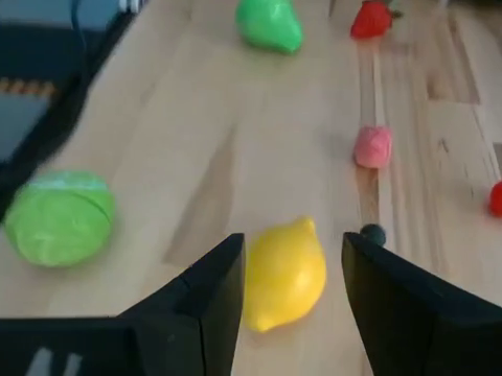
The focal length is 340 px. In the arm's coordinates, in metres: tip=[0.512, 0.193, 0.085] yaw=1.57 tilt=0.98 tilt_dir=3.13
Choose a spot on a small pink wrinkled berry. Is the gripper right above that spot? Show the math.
Small pink wrinkled berry: at (374, 137)
Going straight down, the gripper lands at: (287, 300)
Error right in the image ≈ 0.061 m
Error up in the image ≈ 0.110 m
Image right, in the arm's axes = (cos(yaw), sin(yaw)) = (cos(1.57), sin(1.57)) = (0.001, 1.000)
Image up, in the arm's axes = (-sin(yaw), cos(yaw)) = (-1.000, 0.001)
Move = error right × image right + error up × image up = 0.061 × (0.001, 1.000) + 0.110 × (-1.000, 0.001) = (-0.110, 0.061) m
Goal = tip + move = (0.512, 0.193) + (-0.110, 0.061) = (0.402, 0.254) m
Length of the move = √((-0.110)² + 0.061²) = 0.126 m
Lined up (within 0.02 m)? 0.126 ≥ 0.02, so no
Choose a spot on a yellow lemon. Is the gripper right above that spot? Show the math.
Yellow lemon: at (286, 265)
Going straight down, the gripper lands at: (287, 300)
Error right in the image ≈ -0.001 m
Error up in the image ≈ 0.015 m
Image right, in the arm's axes = (cos(yaw), sin(yaw)) = (cos(1.57), sin(1.57)) = (0.001, 1.000)
Image up, in the arm's axes = (-sin(yaw), cos(yaw)) = (-1.000, 0.001)
Move = error right × image right + error up × image up = -0.001 × (0.001, 1.000) + 0.015 × (-1.000, 0.001) = (-0.015, -0.001) m
Goal = tip + move = (0.512, 0.193) + (-0.015, -0.001) = (0.497, 0.192) m
Length of the move = √((-0.015)² + (-0.001)²) = 0.015 m
Lined up (within 0.02 m)? 0.015 < 0.02, so yes
